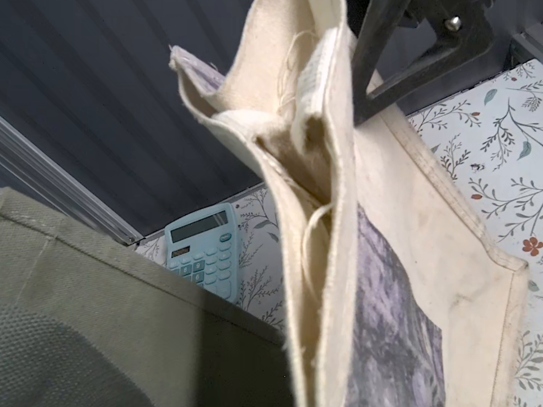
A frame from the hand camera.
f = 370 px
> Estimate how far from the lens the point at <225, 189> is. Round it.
27 inches from the camera.
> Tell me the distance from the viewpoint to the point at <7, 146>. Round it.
The depth is 23 inches.
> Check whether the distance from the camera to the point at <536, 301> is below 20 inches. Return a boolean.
True
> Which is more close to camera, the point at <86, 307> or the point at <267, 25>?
I'd say the point at <267, 25>.
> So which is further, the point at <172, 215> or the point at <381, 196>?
My answer is the point at <172, 215>.
